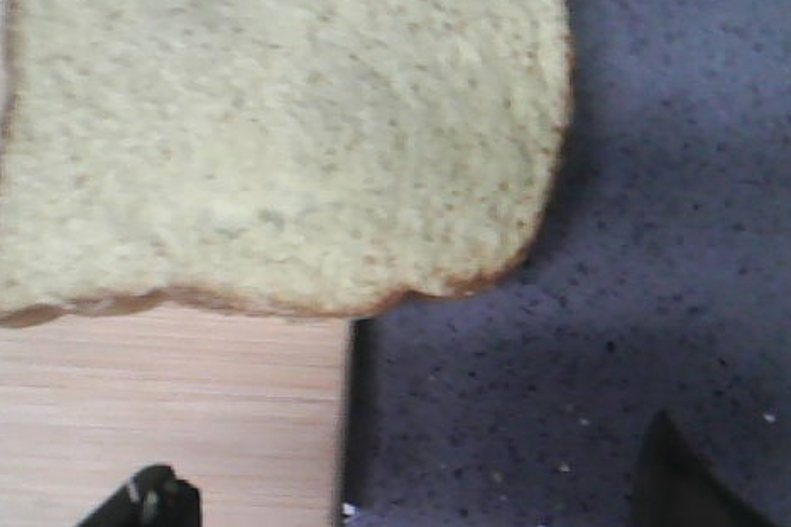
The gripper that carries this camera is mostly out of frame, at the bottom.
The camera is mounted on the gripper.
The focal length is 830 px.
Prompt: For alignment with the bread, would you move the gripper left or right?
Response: Left

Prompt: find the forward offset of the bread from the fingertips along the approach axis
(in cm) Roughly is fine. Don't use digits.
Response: Twelve centimetres

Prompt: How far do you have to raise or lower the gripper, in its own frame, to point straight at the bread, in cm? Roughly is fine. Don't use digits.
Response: Four centimetres up

